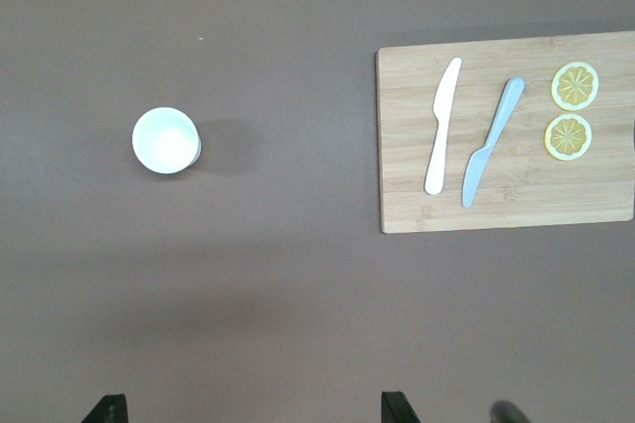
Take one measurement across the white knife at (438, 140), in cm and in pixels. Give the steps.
True size ≈ 17.0 cm
Opposite edges: (430, 194), (450, 61)
Size in the image = √((450 - 430)² + (194 - 61)²) = 134 px
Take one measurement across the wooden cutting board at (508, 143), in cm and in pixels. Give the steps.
True size ≈ 24.0 cm
Opposite edges: (503, 40), (513, 226)
Size in the image = √((513 - 503)² + (226 - 40)²) = 186 px
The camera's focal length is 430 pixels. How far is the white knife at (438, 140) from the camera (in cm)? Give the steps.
Distance = focal length × true size / size in the image = 430 × 17.0 / 134 = 54.6 cm
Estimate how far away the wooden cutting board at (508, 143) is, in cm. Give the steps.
Distance = focal length × true size / size in the image = 430 × 24.0 / 186 = 55.5 cm
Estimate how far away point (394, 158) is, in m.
0.562
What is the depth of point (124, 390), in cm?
62.7
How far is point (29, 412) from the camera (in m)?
0.636
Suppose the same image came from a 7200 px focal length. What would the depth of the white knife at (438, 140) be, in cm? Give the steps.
Distance = focal length × true size / size in the image = 7200 × 17.0 / 134 = 913.4 cm
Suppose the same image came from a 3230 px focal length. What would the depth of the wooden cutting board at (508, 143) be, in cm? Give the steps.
Distance = focal length × true size / size in the image = 3230 × 24.0 / 186 = 416.8 cm
